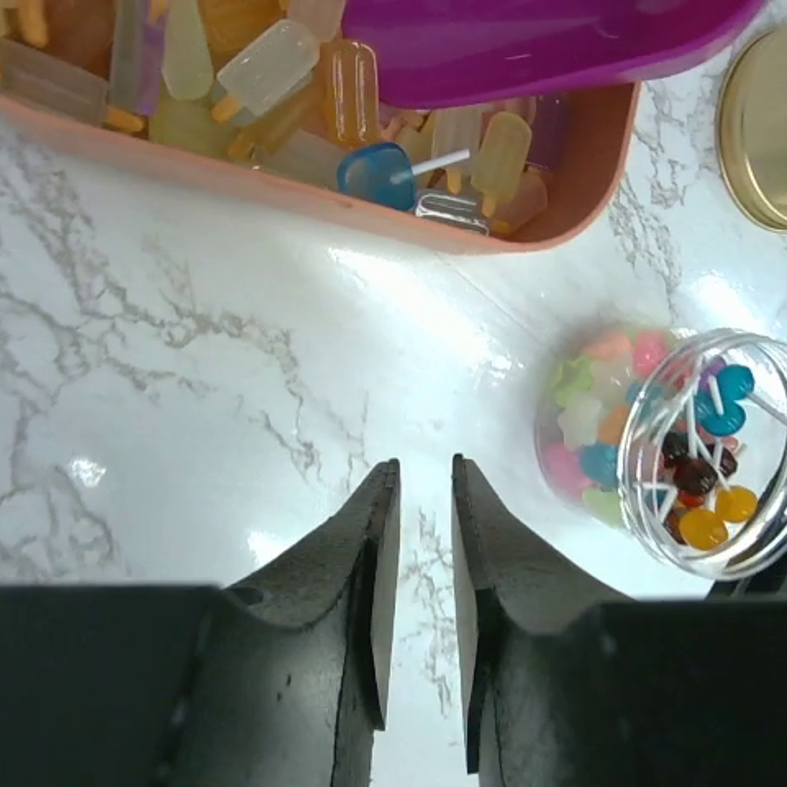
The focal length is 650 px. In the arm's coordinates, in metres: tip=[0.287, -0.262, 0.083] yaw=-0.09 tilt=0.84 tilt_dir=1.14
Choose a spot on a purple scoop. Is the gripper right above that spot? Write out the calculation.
Purple scoop: at (448, 53)
Spot straight below the gripper: (348, 429)
Offset right in the picture ≈ 0.022 m
Offset up in the picture ≈ 0.112 m
Picture right, in the arm's axes = (cos(yaw), sin(yaw)) = (cos(-0.09), sin(-0.09)) = (0.996, -0.090)
Picture up, in the arm's axes = (-sin(yaw), cos(yaw)) = (0.090, 0.996)
Move = offset right × picture right + offset up × picture up = 0.022 × (0.996, -0.090) + 0.112 × (0.090, 0.996) = (0.032, 0.110) m
Target = tip + move = (0.287, -0.262) + (0.032, 0.110) = (0.319, -0.152) m
Length of the move = √(0.032² + 0.110²) = 0.115 m
Lined up (within 0.02 m)? 0.115 ≥ 0.02, so no
